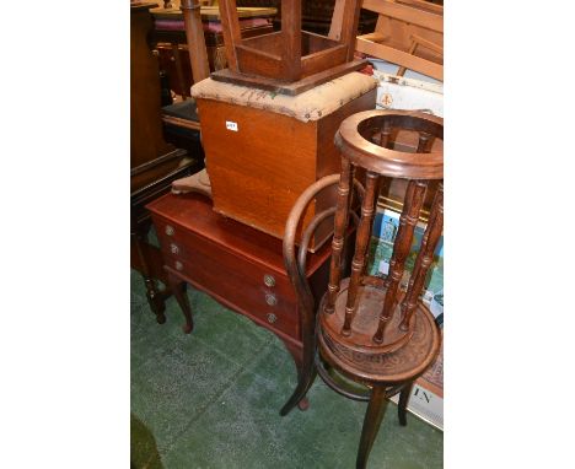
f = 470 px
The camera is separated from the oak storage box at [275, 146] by 4.0 ft.
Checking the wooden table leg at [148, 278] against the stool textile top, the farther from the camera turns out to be the wooden table leg.
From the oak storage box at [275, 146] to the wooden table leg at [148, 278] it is 3.3 ft.
